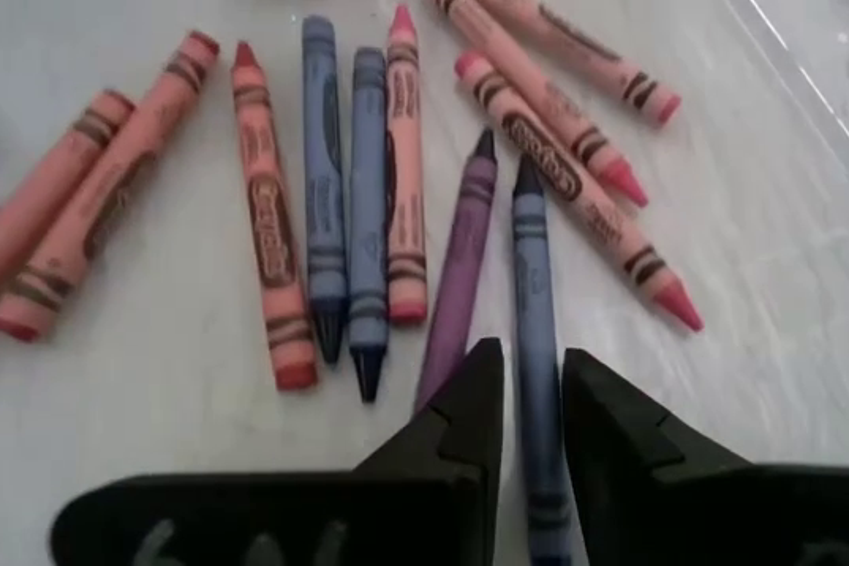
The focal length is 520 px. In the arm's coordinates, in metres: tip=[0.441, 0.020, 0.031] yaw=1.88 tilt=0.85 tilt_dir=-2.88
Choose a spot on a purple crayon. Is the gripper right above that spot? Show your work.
Purple crayon: at (457, 267)
Where the gripper would land: (529, 370)
Offset right in the image ~ -0.016 m
Offset up in the image ~ 0.022 m
Image right, in the arm's axes = (cos(yaw), sin(yaw)) = (cos(1.88), sin(1.88)) = (-0.304, 0.953)
Image up, in the arm's axes = (-sin(yaw), cos(yaw)) = (-0.953, -0.304)
Move = offset right * image right + offset up * image up = -0.016 * (-0.304, 0.953) + 0.022 * (-0.953, -0.304) = (-0.016, -0.022) m
New position = tip + move = (0.441, 0.020) + (-0.016, -0.022) = (0.425, -0.002) m
Distance to move = sqrt((-0.016)**2 + (-0.022)**2) = 0.027 m
Lined up (within 0.02 m)? 0.027 >= 0.02, so no
